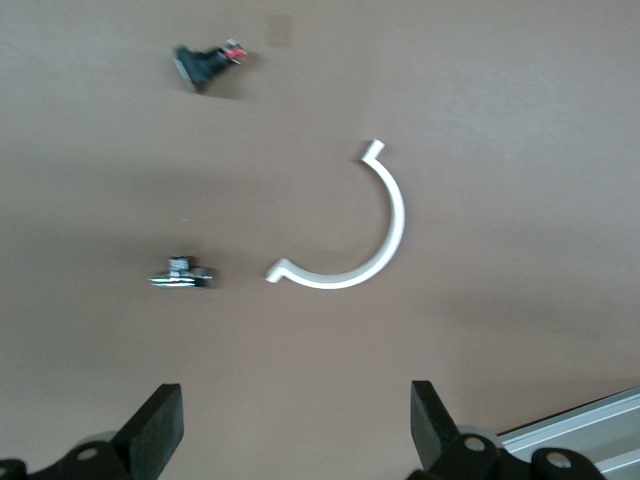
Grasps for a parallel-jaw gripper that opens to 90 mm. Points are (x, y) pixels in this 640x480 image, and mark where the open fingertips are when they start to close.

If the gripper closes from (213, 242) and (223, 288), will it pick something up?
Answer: No

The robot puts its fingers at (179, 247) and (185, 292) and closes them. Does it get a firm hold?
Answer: Yes

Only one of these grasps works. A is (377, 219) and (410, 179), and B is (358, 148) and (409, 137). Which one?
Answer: A

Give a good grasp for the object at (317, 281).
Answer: [[369, 248], [391, 265]]

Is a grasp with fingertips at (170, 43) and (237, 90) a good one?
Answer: Yes

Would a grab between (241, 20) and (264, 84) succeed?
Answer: No

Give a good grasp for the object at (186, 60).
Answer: [[209, 41], [227, 89]]

